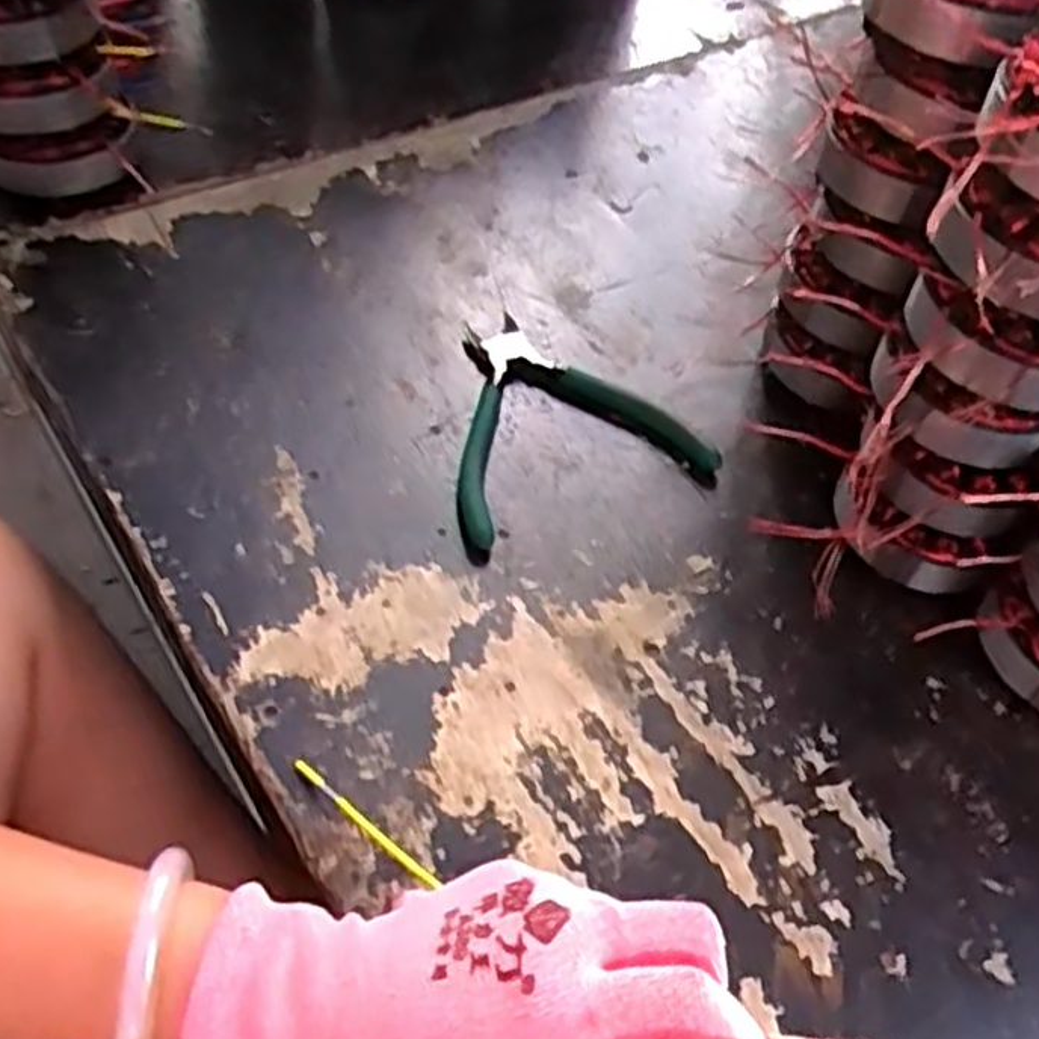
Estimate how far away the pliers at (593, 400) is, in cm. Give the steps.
Edges: (460, 458), (722, 458)
Real size across the line of sight ~ 13.5 cm
Apparent size = 722 - 460 = 262 px
Focal length ~ 1050 px
Depth = focal length * real size / apparent size = 1050 * 13.5 / 262 = 54.1 cm
